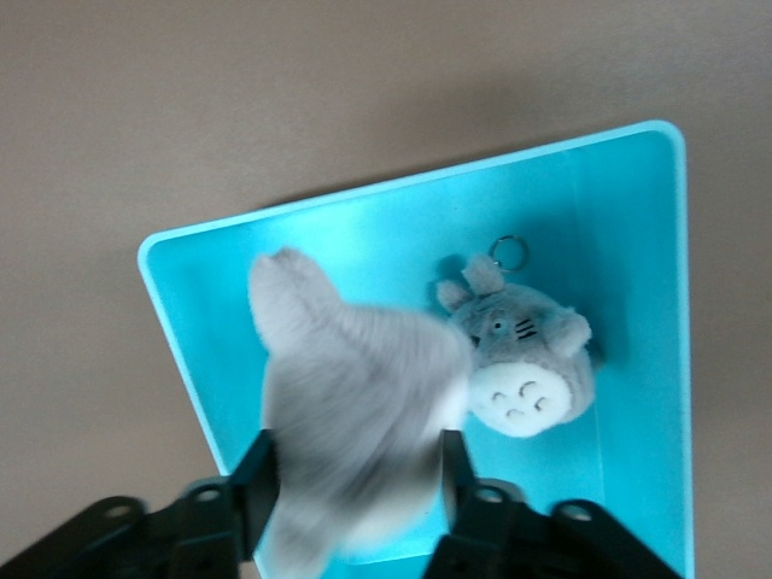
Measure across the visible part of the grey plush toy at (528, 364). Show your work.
True size ≈ 10.4 cm
Opposite edges: (501, 271), (547, 427)
Apparent size = sqrt((547 - 501)^2 + (427 - 271)^2) = 163 px
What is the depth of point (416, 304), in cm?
32.1
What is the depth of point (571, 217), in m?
0.301
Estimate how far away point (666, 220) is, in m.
0.211
